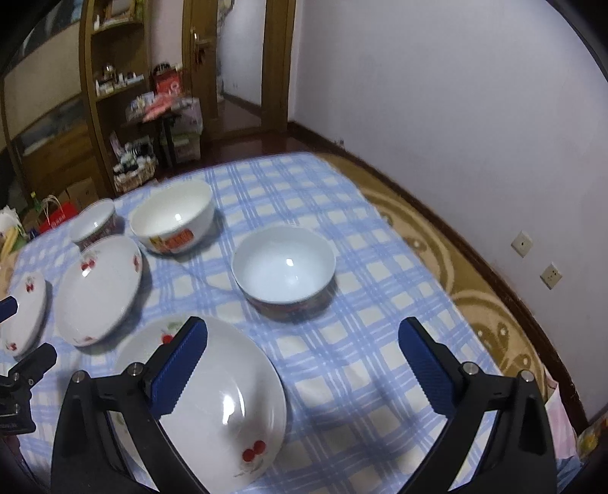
<question>I want to know how far pixel (353, 246) is from the camera.
A. 76 mm B. 330 mm C. 158 mm</question>
<answer>B</answer>
<question>In terms of distance to the camera, which is greater: pixel (222, 344) or pixel (247, 127)?
A. pixel (247, 127) B. pixel (222, 344)</question>
<answer>A</answer>
<question>Which is at less depth: pixel (400, 416) or pixel (212, 209)?
A. pixel (212, 209) B. pixel (400, 416)</question>
<answer>B</answer>
<question>Quick check: how far is pixel (180, 164) from pixel (102, 219)?
A. 292 mm B. 1312 mm C. 2779 mm D. 619 mm</question>
<answer>B</answer>
<question>what is distance of pixel (102, 219) to the camera
A. 329 mm B. 104 mm C. 185 mm D. 58 mm</question>
<answer>A</answer>
<question>What's the camera's distance to pixel (180, 164)?
A. 1415 mm B. 5736 mm C. 11552 mm D. 2849 mm</question>
<answer>A</answer>
